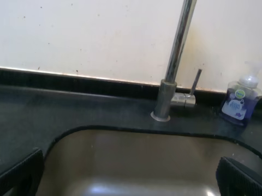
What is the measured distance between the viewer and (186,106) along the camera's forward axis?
0.414 metres

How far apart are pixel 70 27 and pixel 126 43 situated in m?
0.139

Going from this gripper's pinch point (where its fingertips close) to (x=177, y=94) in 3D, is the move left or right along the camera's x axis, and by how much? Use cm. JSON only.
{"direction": "right", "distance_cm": 10.5}

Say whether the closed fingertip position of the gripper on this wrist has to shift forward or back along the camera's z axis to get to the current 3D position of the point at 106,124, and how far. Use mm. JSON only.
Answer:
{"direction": "forward", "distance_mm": 282}

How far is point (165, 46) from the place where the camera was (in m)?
0.452

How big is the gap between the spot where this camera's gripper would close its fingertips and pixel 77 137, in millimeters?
287

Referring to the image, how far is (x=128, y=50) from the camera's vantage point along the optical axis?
17.90 inches

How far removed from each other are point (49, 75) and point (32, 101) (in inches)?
3.18

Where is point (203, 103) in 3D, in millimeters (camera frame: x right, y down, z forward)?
(208, 16, 511)

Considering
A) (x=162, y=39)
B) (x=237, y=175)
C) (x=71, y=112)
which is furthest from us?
(x=162, y=39)

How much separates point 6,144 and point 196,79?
39.7 cm

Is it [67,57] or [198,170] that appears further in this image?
[67,57]

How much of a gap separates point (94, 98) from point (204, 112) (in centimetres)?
29.6

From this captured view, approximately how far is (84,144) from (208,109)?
1.120 feet

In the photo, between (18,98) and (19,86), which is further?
(19,86)

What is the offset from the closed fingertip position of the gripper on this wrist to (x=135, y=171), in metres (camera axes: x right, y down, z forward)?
(0.010, 0.139, 0.322)

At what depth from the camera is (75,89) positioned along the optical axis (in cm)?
48.0

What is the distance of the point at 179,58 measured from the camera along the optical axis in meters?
0.367

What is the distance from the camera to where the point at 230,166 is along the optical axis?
0.284ft

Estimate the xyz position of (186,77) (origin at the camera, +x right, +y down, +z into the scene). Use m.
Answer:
(0.153, -0.058, 0.492)

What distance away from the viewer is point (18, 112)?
1.259 ft

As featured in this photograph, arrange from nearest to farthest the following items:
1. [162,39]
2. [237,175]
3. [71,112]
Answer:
[237,175] → [71,112] → [162,39]

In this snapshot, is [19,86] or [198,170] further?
[19,86]

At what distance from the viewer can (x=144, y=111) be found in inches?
17.48

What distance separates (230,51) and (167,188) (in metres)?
0.383

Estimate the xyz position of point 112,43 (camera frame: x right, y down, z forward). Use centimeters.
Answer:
(-4.7, -13.7, 44.6)

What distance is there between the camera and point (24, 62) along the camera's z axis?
459 millimetres
